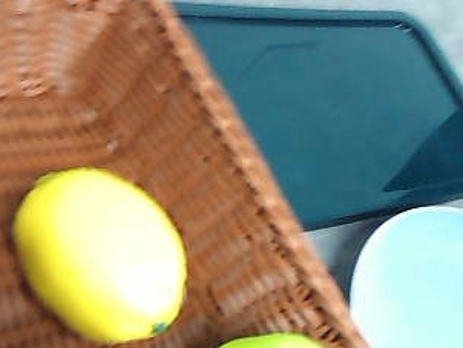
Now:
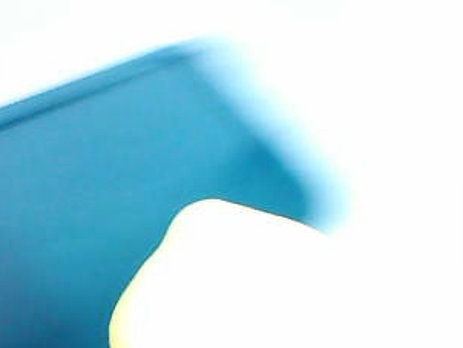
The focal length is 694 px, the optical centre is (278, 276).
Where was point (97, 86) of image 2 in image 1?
[327, 24]
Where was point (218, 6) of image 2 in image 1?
[425, 6]
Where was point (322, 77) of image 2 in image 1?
out of view
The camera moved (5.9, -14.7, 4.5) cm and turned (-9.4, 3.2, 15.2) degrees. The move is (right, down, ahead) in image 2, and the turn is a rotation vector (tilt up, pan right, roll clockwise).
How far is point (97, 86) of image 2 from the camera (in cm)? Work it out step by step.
In image 1: (327, 24)
Lens distortion: small
Without the rotation = (327, 24) rotated by (9.4, -3.2, -15.2) degrees = (202, -112)
Disparity in y = -112 - 86 = -198 px
Pixels from centre = -112 - 276 = -388 px
Depth = (focal length * move down - pixels from centre * move ahead) / disparity = (694 * (-14.7) - (-388) * 4.5) / (-198) = (-10201.8 - (-1746)) / (-198) = -8455.8 / (-198) = 42.7 cm
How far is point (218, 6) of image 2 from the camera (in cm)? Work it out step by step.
In image 1: (425, 6)
Lens distortion: small
Without the rotation = (425, 6) rotated by (9.4, -3.2, -15.2) degrees = (299, -159)
Disparity in y = -159 - 6 = -165 px
Pixels from centre = -159 - 276 = -435 px
Depth = (focal length * move down - pixels from centre * move ahead) / disparity = (694 * (-14.7) - (-435) * 4.5) / (-165) = (-10201.8 - (-1957.5)) / (-165) = -8244.3 / (-165) = 50.0 cm
